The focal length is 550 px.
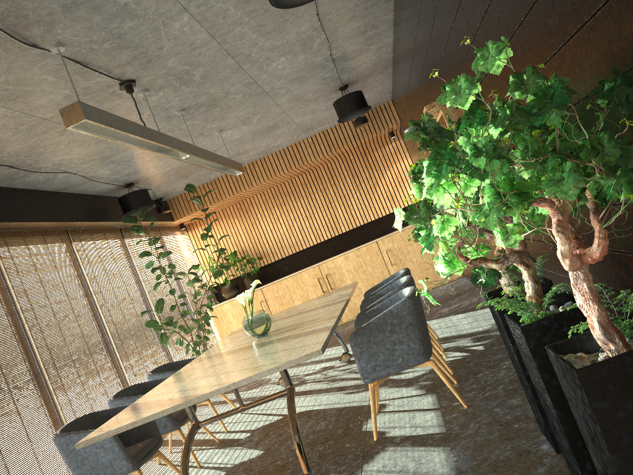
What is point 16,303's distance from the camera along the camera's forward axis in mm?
5942

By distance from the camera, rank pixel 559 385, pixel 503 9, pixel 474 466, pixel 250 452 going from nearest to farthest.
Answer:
pixel 559 385
pixel 503 9
pixel 474 466
pixel 250 452

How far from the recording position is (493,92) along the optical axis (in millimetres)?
3309

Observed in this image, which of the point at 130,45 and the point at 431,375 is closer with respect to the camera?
the point at 130,45

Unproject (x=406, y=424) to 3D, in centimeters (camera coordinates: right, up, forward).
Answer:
(70, -145, 425)

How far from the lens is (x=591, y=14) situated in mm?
1809

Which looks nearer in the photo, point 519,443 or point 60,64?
point 519,443

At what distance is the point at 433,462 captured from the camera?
136 inches

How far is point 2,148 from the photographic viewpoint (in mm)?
5076

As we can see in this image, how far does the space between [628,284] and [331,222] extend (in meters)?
8.85

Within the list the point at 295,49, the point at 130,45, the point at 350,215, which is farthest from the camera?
the point at 350,215

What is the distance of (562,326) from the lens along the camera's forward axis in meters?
2.28

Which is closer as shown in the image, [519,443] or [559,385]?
[559,385]

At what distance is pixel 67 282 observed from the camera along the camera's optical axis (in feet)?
22.7

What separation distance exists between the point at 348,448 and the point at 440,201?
117 inches

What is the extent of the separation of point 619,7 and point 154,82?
419 cm

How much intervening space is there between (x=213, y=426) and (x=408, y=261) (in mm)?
5125

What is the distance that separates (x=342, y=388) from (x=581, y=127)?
4823 millimetres

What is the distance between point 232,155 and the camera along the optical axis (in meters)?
9.05

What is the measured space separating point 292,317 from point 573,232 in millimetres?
4533

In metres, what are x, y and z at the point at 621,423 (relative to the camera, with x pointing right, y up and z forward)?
(0.90, -0.55, 1.62)

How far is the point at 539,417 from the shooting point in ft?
10.0

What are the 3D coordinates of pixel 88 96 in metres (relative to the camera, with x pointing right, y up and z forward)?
(-1.97, 1.22, 4.74)
